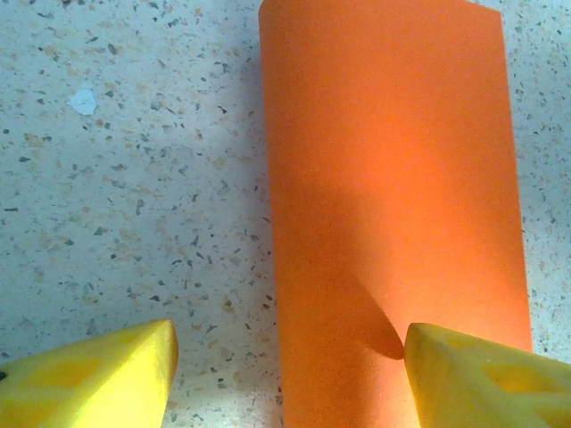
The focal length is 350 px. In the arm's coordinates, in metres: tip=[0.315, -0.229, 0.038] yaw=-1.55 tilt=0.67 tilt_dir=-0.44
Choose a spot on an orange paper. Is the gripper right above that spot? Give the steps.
Orange paper: pixel (391, 158)
Spot straight below the gripper: (288, 339)
Gap right in the picture: about 0.027 m
Gap up in the picture: about 0.050 m
Picture right, in the arm's axes = (cos(yaw), sin(yaw)) = (cos(-1.55), sin(-1.55)) = (0.021, -1.000)
Picture up, in the arm's axes = (-sin(yaw), cos(yaw)) = (1.000, 0.021)
Move = gap right * picture right + gap up * picture up = 0.027 * (0.021, -1.000) + 0.050 * (1.000, 0.021) = (0.051, -0.026) m
Goal = tip + move = (0.315, -0.229) + (0.051, -0.026) = (0.366, -0.255) m
Length of the move = sqrt(0.051^2 + (-0.026)^2) = 0.057 m
Lined up (within 0.02 m)? 0.057 >= 0.02, so no
